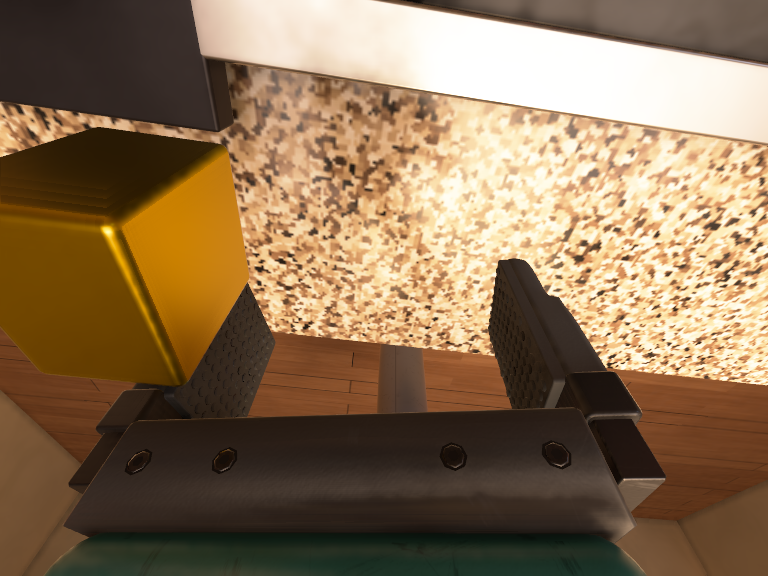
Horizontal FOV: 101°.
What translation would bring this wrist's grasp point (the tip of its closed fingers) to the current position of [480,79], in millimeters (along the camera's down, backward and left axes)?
(-99, -9, -47)

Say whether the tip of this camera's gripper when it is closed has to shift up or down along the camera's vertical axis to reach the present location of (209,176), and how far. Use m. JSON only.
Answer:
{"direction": "up", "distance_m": 0.031}

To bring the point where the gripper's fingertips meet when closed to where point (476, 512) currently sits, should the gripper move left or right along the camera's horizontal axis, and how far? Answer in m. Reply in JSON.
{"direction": "right", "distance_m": 0.019}

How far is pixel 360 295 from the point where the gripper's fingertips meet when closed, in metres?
0.123

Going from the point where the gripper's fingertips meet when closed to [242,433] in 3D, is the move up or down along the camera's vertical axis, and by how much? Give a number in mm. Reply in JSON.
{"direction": "down", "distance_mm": 22}

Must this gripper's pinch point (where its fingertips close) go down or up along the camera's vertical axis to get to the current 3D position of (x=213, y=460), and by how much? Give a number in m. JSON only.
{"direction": "down", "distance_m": 0.026}

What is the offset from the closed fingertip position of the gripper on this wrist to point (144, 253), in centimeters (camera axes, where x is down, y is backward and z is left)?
(-1.3, 8.1, 3.4)

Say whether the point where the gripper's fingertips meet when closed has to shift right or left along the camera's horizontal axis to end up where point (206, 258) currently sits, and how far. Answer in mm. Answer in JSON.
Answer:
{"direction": "left", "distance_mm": 35}

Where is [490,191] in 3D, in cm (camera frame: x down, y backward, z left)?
(-6.0, -19.7, -6.6)

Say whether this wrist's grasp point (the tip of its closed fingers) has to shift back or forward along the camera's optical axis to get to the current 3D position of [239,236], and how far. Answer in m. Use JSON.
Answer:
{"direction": "back", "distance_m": 0.045}

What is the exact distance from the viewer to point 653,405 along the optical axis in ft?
6.484

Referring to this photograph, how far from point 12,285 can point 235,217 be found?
0.041 meters

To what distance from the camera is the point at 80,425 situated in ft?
7.699

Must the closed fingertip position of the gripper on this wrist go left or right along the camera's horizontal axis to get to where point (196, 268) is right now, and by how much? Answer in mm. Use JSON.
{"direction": "left", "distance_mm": 35}

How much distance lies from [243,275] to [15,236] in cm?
4.8

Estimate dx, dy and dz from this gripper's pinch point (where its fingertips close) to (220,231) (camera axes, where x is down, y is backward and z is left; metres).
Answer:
(-0.020, 0.057, 0.034)

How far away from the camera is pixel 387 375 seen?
3.579 ft

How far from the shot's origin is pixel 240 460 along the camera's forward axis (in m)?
0.061

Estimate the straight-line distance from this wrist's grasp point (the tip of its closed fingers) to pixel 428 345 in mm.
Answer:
169

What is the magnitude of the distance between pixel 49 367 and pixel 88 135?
48 mm
